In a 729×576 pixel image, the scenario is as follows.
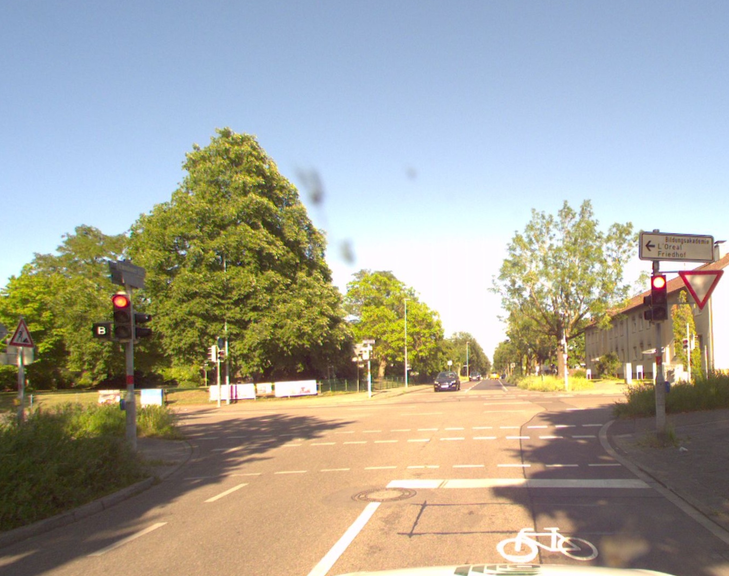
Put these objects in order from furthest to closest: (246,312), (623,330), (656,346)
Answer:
(623,330), (656,346), (246,312)

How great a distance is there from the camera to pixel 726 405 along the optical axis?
38.9 ft

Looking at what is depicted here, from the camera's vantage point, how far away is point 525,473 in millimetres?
6895

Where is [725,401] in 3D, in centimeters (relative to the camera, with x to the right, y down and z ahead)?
(947, 283, 1196)

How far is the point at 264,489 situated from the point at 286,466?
188 centimetres

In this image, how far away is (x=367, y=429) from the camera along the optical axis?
13.9 m

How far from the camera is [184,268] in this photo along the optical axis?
33.0 metres

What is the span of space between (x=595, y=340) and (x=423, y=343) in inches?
963

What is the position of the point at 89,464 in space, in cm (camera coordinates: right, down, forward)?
(-343, 229, 757)

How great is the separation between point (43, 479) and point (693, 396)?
13.5 metres

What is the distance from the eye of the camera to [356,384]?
4339 cm

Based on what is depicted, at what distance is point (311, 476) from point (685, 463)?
5501mm

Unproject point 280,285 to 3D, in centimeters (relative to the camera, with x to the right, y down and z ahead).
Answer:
(-455, -3, 3324)

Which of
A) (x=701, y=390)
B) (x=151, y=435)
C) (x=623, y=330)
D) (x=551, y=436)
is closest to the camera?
(x=551, y=436)

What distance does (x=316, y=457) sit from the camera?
32.0 ft

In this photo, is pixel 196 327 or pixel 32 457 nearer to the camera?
pixel 32 457

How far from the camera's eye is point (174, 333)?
106 ft

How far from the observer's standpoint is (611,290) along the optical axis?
1297 inches

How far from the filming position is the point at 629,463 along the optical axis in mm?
7119

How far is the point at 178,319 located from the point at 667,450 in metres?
28.1

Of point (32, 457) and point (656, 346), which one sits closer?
point (32, 457)

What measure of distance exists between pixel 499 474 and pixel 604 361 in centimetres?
4025

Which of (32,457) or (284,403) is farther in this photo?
(284,403)
